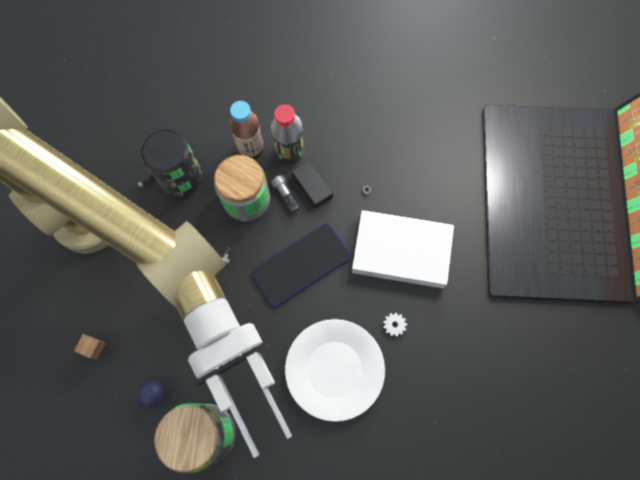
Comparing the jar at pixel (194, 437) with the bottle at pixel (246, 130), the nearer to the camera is the jar.
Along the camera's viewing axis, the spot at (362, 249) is 0.94 m out.
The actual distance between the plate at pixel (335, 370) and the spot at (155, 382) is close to 0.28 m.
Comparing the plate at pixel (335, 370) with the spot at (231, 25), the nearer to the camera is the plate at pixel (335, 370).
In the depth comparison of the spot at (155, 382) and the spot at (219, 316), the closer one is the spot at (219, 316).
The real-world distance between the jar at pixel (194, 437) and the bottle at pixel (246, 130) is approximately 0.46 m.
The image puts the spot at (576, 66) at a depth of 1.07 m.
